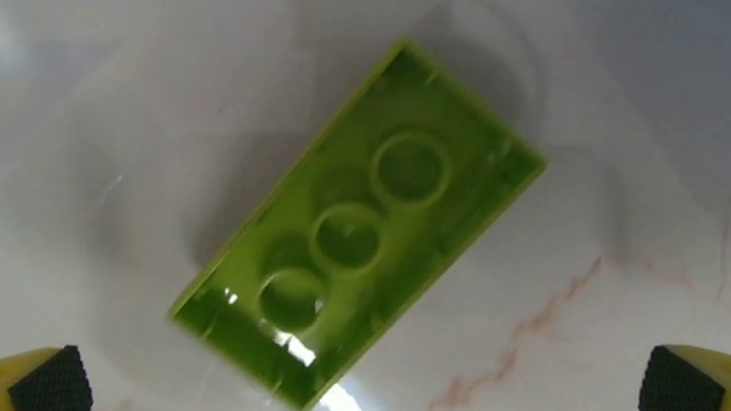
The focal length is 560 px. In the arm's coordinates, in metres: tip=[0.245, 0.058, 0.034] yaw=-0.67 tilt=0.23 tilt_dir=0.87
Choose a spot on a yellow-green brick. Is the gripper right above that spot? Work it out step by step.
Yellow-green brick: at (359, 223)
Where the gripper would land: (359, 350)
Offset right in the picture ≈ 0.000 m
Offset up in the picture ≈ 0.023 m
Picture right, in the arm's axes = (cos(yaw), sin(yaw)) = (cos(-0.67), sin(-0.67)) = (0.784, -0.621)
Picture up, in the arm's axes = (-sin(yaw), cos(yaw)) = (0.621, 0.784)
Move = offset right · picture right + offset up · picture up = 0.000 · (0.784, -0.621) + 0.023 · (0.621, 0.784) = (0.014, 0.018) m
Goal = tip + move = (0.245, 0.058) + (0.014, 0.018) = (0.259, 0.076) m
Distance to move = √(0.014² + 0.018²) = 0.023 m
Lined up (within 0.02 m)? 0.023 ≥ 0.02, so no
